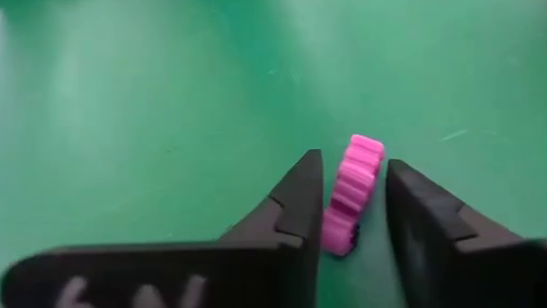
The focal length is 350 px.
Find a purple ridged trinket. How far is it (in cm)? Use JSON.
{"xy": [349, 189], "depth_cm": 9.5}
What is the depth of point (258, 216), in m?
0.068
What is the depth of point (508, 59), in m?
0.121
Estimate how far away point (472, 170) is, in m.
0.102
